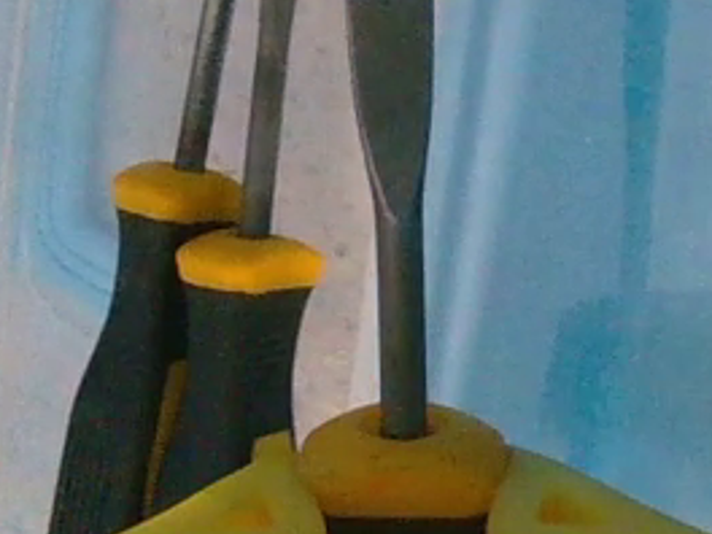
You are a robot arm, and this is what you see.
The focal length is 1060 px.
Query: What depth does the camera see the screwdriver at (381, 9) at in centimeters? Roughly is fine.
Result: ~8 cm.
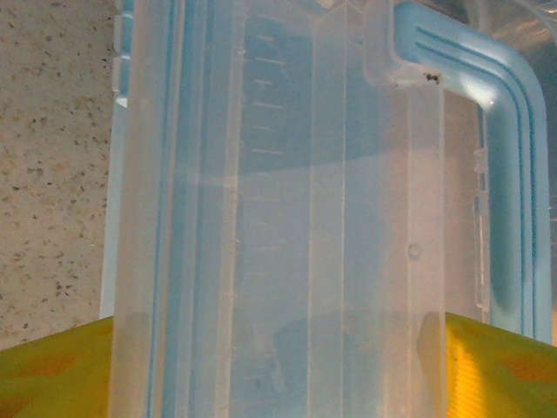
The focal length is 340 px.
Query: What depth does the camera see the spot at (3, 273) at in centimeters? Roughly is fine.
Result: ~15 cm.
